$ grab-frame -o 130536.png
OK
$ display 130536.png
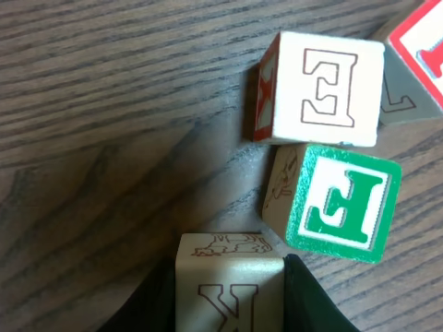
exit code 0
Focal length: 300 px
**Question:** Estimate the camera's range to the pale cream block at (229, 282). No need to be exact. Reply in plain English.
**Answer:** Looks like 81mm.

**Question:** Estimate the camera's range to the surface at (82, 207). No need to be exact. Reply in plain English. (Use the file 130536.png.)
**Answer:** The camera is 108mm from the surface at (82, 207).

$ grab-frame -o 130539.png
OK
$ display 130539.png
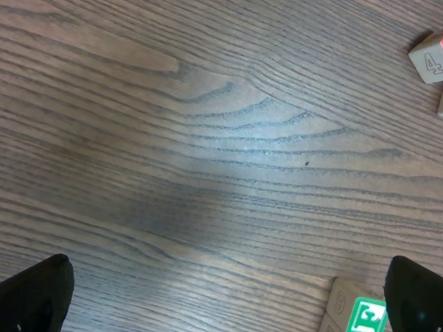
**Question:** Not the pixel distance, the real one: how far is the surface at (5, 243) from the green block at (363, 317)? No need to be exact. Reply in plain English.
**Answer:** My estimate is 255mm.

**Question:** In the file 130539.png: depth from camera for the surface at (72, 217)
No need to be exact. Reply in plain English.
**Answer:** 206mm.

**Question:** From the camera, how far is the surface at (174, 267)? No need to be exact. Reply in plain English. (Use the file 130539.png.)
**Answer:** Close to 220mm.

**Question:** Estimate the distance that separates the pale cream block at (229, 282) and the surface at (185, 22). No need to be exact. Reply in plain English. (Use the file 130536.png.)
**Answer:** Just about 89mm.

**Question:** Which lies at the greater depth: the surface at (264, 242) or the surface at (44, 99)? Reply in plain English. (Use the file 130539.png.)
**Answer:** I think the surface at (264, 242).

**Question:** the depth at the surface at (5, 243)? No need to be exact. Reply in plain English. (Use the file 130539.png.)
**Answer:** That's 202mm.

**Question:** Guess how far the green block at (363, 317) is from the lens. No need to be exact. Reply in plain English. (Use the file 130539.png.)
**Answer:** I'd estimate 213mm.

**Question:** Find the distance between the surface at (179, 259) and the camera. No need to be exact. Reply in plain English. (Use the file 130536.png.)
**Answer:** Looks like 83mm.

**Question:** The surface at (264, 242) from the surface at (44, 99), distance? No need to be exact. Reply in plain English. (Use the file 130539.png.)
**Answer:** I'd say 183mm.

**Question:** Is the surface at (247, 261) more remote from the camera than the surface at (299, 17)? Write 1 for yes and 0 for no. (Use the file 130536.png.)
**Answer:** 0

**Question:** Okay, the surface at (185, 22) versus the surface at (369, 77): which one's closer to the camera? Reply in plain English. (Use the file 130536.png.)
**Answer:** I'd say the surface at (369, 77).

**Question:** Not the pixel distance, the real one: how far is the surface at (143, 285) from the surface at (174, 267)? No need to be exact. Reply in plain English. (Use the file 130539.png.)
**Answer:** 26mm or so.

